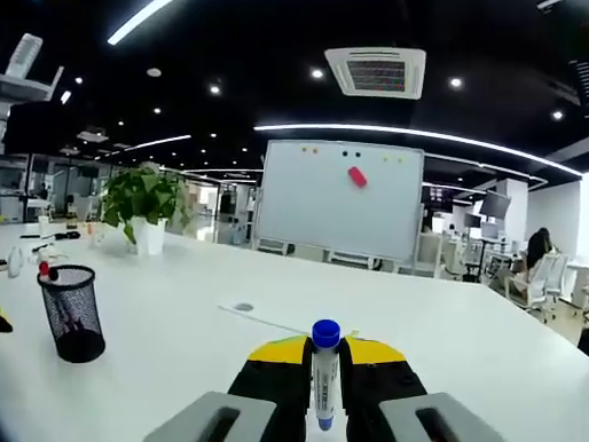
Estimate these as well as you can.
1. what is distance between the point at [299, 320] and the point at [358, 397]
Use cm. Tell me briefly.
Somewhere around 38.2 cm.
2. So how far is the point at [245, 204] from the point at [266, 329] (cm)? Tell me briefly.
roughly 457.7 cm
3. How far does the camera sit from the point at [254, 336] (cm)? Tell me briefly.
About 34.2 cm from the camera.
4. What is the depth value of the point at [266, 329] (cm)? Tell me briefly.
Roughly 36.9 cm.
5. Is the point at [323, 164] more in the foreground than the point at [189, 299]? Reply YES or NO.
NO
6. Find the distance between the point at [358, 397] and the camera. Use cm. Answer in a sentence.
The depth is 5.9 cm.
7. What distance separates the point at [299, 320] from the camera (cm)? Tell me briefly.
Somewhere near 41.9 cm.
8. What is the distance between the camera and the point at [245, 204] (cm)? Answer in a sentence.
I'd say 482.1 cm.
